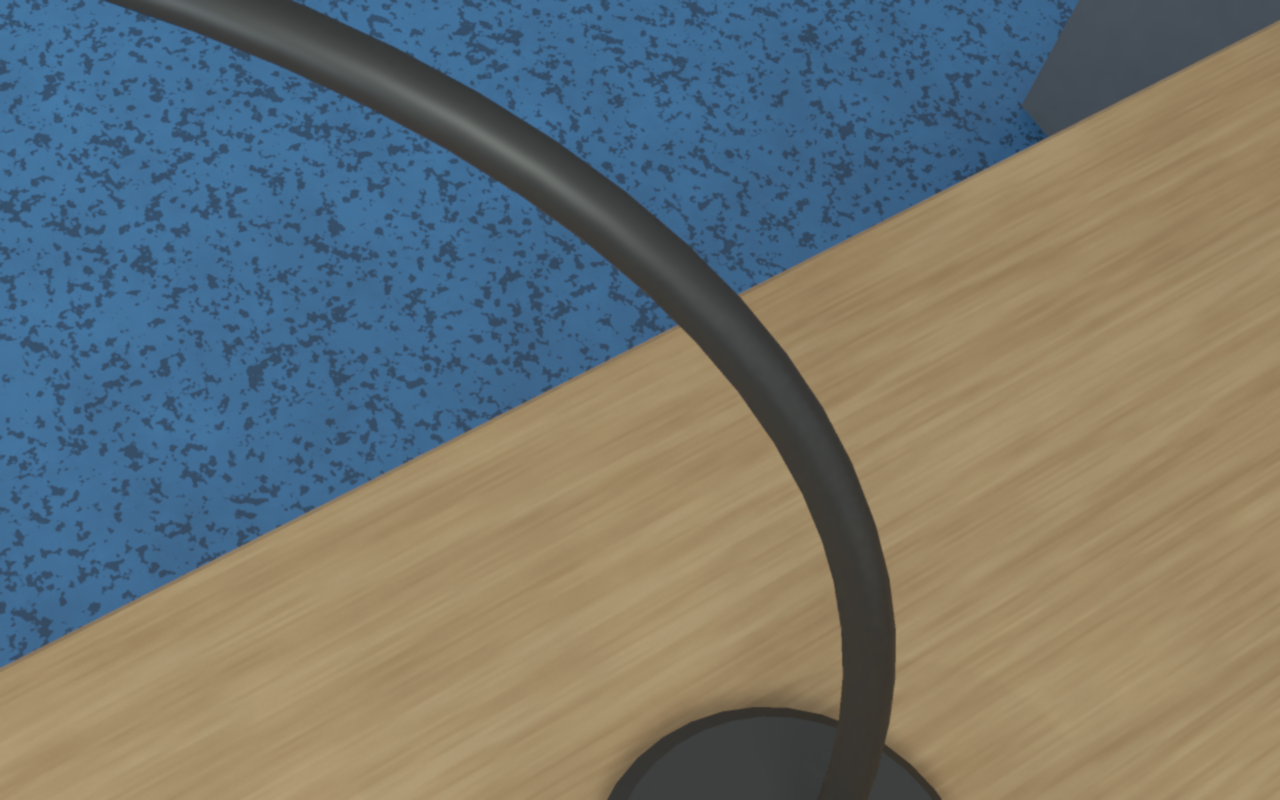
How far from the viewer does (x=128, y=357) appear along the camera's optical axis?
141.0 cm

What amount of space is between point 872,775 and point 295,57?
0.231 m

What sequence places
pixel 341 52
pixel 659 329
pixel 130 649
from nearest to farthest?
1. pixel 341 52
2. pixel 130 649
3. pixel 659 329

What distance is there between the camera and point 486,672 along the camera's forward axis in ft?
2.097

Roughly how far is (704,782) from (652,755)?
1.6 centimetres

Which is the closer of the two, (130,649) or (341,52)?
(341,52)

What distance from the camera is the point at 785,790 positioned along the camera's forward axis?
2.030ft

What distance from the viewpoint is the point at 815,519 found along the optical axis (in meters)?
0.444

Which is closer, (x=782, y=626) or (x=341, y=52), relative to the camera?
(x=341, y=52)

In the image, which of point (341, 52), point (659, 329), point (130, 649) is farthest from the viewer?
point (659, 329)

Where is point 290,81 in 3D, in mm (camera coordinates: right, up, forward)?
(-239, 218, 1540)

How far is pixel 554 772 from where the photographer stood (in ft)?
2.060

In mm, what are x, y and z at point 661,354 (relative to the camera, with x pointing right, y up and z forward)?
(7, 14, 704)

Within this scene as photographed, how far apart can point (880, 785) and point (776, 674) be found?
49mm

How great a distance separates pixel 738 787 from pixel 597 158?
981mm

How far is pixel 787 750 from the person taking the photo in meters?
0.625

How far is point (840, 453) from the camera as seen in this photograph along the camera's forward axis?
432mm

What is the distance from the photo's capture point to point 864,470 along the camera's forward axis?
0.697 metres

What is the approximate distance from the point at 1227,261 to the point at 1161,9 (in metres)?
0.764

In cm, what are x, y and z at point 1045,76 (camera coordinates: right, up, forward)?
(29.0, 23.2, 161.4)

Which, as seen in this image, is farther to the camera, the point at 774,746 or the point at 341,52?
the point at 774,746

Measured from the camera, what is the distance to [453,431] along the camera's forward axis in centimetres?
142.7

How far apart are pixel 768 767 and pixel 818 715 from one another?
2.5 centimetres
